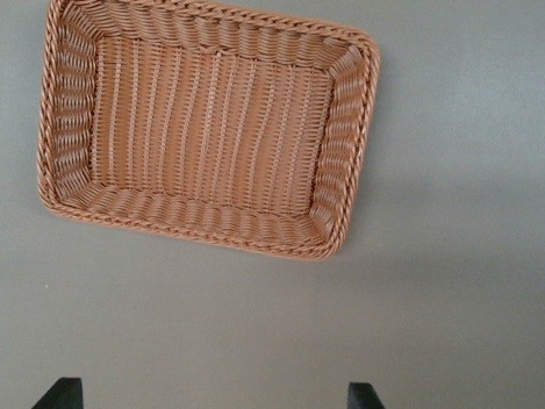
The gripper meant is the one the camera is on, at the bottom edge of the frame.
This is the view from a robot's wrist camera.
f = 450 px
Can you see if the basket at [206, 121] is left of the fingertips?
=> yep
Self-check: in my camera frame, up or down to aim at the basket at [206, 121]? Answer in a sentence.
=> It's up.
